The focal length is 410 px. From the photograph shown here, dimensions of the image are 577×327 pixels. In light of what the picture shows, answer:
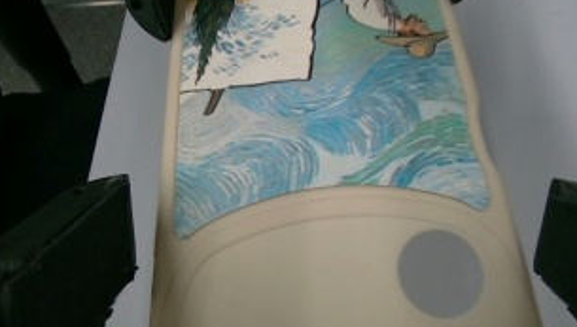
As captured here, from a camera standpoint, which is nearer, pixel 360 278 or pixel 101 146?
pixel 360 278

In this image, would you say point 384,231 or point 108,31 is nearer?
point 384,231

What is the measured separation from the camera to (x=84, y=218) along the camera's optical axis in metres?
0.070

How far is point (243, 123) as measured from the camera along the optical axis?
4.00 inches

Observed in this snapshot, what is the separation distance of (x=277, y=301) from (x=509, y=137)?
0.170m

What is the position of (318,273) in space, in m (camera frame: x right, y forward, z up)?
(0.007, 0.090, -0.024)

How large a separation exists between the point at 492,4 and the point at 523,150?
0.316 feet

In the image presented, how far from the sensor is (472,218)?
3.60 inches

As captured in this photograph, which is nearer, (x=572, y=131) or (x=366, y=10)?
(x=366, y=10)

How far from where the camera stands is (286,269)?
0.298 ft

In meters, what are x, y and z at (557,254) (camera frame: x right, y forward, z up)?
(0.052, 0.078, -0.017)

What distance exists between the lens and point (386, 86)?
10.1 cm

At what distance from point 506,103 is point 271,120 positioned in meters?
0.166

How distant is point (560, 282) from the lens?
0.257ft

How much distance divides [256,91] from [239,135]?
0.041ft

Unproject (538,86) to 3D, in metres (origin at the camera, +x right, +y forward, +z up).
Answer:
(0.134, 0.217, 0.042)

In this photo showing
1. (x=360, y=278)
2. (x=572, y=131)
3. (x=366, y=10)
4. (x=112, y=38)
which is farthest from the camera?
(x=112, y=38)

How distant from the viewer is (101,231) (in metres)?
0.074

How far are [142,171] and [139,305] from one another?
0.222 ft

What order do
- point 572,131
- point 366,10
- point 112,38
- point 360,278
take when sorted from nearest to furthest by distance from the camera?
point 360,278
point 366,10
point 572,131
point 112,38

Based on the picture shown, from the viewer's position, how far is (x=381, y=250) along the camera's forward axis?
9.0 centimetres

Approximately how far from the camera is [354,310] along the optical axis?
0.087 metres

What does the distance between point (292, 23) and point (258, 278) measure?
0.068m
